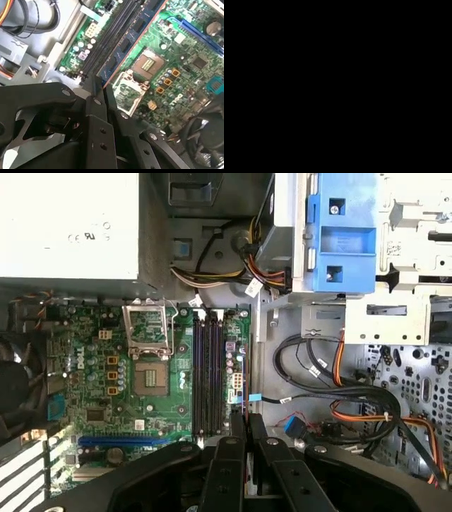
[INFO] farther from lens, the spot at (89, 121) or the spot at (199, 163): The spot at (199, 163)
[INFO] closer to viewer the spot at (211, 57) vs the spot at (102, 106): The spot at (102, 106)
[INFO] lens-to-spot at (78, 39) distance: 12 in
[INFO] farther from viewpoint the spot at (11, 81) vs the spot at (94, 37): The spot at (94, 37)
